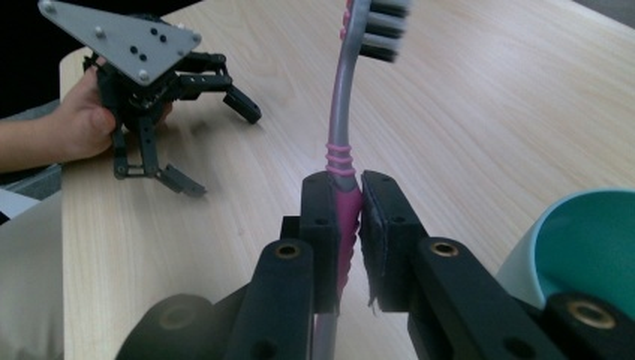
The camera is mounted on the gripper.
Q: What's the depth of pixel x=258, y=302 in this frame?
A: Approximately 5.6 cm
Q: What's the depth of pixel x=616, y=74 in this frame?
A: Approximately 31.1 cm
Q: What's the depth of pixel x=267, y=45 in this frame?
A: Approximately 41.9 cm
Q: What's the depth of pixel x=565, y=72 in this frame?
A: Approximately 32.1 cm
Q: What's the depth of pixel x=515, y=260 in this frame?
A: Approximately 15.0 cm
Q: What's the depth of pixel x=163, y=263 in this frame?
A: Approximately 26.9 cm
